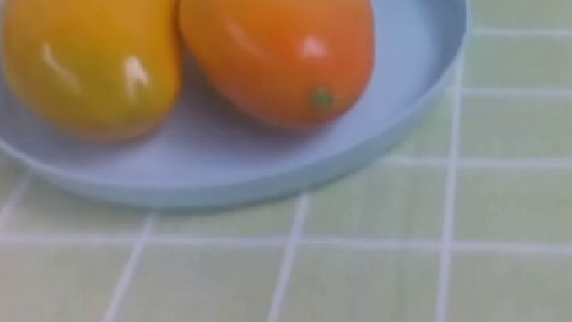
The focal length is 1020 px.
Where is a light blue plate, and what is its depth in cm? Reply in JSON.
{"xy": [210, 159], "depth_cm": 37.3}
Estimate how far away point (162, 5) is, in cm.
36.9
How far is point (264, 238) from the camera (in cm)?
34.2
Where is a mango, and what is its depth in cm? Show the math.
Pixel: (90, 42)
Endpoints: (0, 13), (176, 26)
Size in the image = sqrt((176 - 0)^2 + (26 - 13)^2) = 176 px
Actual size: about 6.1 cm
Depth = focal length * actual size / size in the image = 1020 * 6.1 / 176 = 35.4 cm
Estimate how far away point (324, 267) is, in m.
0.33
